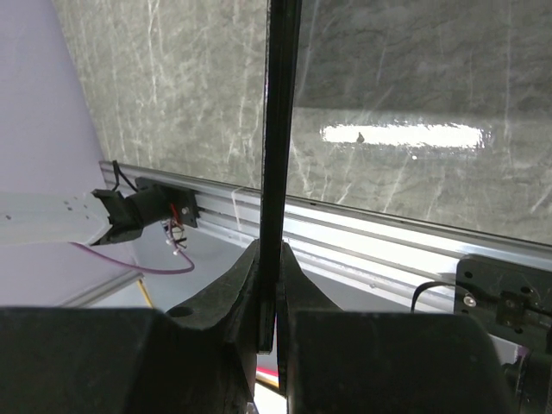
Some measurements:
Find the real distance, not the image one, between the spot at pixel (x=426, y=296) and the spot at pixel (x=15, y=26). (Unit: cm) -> 86.1 centimetres
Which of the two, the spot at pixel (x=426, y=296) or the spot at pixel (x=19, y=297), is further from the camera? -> The spot at pixel (x=19, y=297)
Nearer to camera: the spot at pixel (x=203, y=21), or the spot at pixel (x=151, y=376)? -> The spot at pixel (x=151, y=376)
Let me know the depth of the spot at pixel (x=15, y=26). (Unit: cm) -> 65.7 centimetres
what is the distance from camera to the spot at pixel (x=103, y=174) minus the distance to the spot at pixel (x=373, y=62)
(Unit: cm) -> 53.4 centimetres
